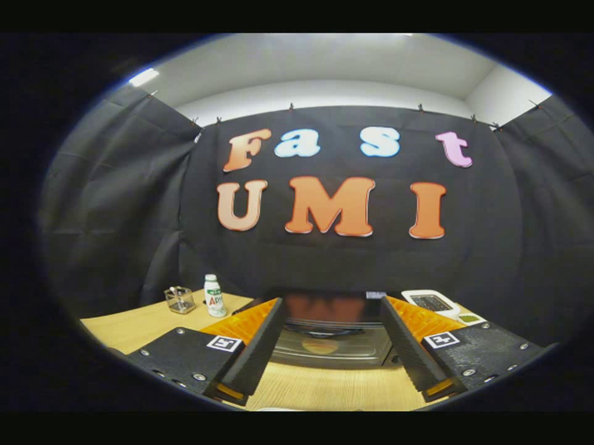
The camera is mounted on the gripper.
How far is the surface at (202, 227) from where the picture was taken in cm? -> 102.2cm
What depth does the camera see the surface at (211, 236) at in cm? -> 100.4cm
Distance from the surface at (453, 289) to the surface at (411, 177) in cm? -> 61.6cm
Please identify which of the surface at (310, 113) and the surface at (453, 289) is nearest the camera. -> the surface at (453, 289)
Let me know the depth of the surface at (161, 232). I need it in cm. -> 93.7cm
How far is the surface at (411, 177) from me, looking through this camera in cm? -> 75.7cm
